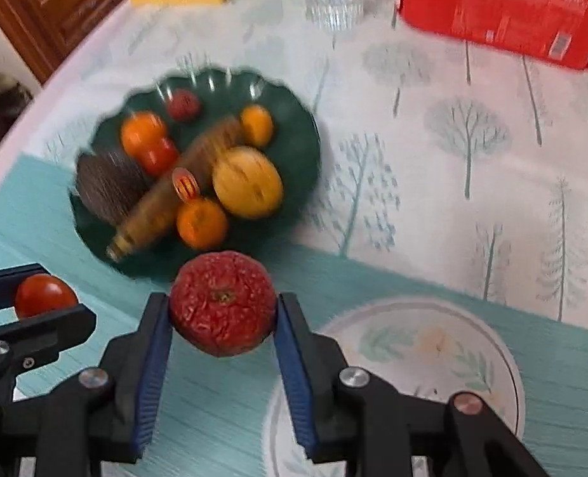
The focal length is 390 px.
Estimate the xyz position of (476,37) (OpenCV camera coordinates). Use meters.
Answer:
(0.242, -0.239, 0.402)

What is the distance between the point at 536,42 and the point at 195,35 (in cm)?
45.3

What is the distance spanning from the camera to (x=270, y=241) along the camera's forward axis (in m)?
0.323

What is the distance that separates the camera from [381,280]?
0.998 feet

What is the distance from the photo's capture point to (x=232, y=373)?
27.9 cm

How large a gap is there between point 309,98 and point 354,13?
15.6 cm

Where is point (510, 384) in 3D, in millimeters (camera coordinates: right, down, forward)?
(176, 117, 260)

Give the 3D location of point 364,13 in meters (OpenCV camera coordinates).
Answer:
(0.107, -0.295, 0.451)

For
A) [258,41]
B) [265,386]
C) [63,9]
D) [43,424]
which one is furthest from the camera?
[63,9]

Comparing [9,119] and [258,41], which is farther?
[9,119]

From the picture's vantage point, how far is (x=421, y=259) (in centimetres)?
30.9

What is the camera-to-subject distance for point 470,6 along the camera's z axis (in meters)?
0.361

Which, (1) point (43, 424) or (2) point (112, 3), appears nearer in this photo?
(1) point (43, 424)

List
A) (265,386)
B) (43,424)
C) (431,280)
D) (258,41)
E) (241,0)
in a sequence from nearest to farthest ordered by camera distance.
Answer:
(43,424), (265,386), (431,280), (258,41), (241,0)

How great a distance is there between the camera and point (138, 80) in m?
0.425

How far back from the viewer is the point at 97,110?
16.08 inches

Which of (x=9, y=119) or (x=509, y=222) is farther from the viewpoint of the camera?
(x=9, y=119)

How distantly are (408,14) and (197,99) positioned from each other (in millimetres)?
290

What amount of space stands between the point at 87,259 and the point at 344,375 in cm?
31.4

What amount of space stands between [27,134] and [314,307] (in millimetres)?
422

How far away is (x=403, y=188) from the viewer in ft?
1.105

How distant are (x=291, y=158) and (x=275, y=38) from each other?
20.0 centimetres

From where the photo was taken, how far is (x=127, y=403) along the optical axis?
7.1 centimetres
